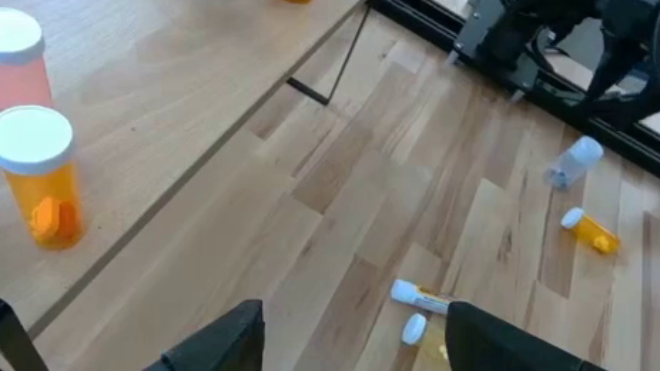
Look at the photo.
Measured sideways from the fingers, the position of the white-capped orange bottle at pixel (29, 131) is 0.110 m to the left.
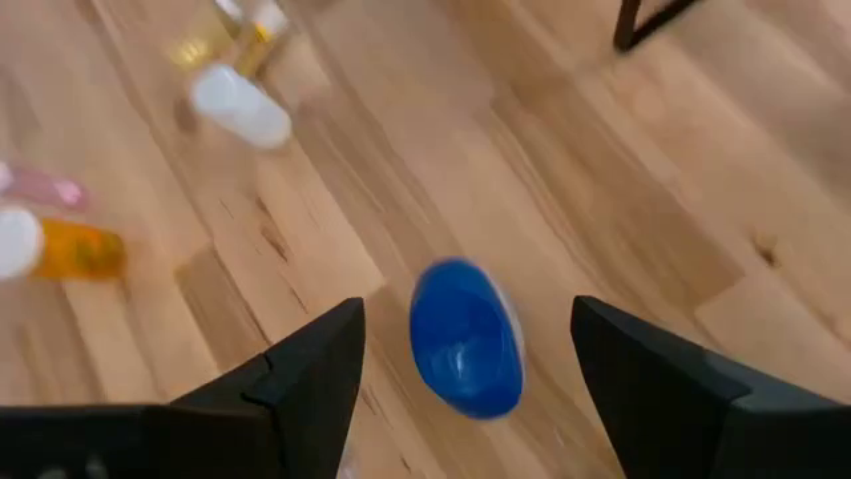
Measured sideways from the fingers, the position of the white cap at pixel (21, 234) is 0.265 m to the left.
